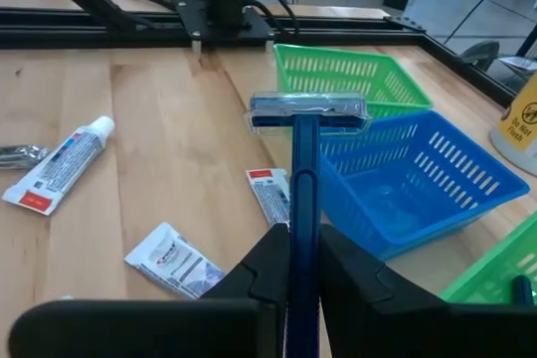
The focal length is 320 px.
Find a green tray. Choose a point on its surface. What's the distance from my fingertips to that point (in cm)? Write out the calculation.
Where the fingertips would meet: at (308, 236), depth ≈ 10.9 cm
Green tray: at (315, 70), depth ≈ 38.7 cm
Ahead = object depth - fingertip depth = 38.7 - 10.9 = 27.8 cm
Right of the fingertips ≈ 3.6 cm
Down from the fingertips ≈ -15.2 cm
Distance = sqrt(ahead^2 + right^2 + down^2) = sqrt(27.8^2 + 3.6^2 + (-15.2)^2) = 31.9 cm
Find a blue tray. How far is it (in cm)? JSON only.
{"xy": [413, 180], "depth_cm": 32.1}
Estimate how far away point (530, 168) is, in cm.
36.3
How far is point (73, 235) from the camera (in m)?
0.225
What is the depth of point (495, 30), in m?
3.322
